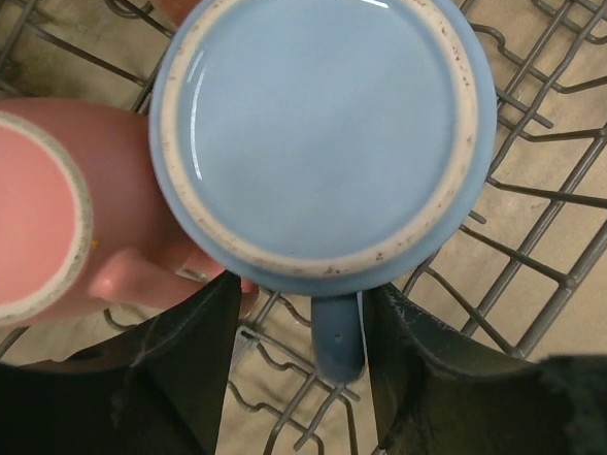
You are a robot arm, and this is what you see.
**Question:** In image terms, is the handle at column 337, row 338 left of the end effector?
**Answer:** Nope.

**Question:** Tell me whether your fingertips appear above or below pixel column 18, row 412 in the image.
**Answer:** Above.

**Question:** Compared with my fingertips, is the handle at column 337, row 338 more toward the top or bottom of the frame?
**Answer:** Bottom.

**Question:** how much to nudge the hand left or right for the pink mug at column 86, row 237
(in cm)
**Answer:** 5.5 cm left.

